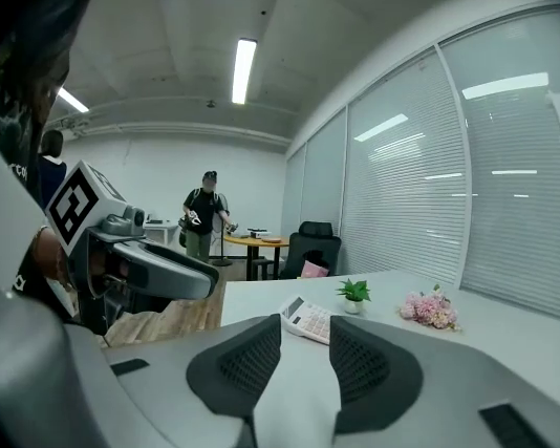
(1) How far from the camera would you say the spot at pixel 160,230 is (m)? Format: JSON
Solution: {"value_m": 3.17}
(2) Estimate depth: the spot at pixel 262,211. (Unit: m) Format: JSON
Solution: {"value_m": 3.81}
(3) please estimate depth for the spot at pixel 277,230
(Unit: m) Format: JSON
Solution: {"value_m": 3.88}
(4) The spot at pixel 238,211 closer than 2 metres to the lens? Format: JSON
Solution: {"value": false}
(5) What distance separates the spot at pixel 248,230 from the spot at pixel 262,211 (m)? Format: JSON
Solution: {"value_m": 1.56}
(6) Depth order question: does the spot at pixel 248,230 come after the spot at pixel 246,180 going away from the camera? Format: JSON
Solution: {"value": false}
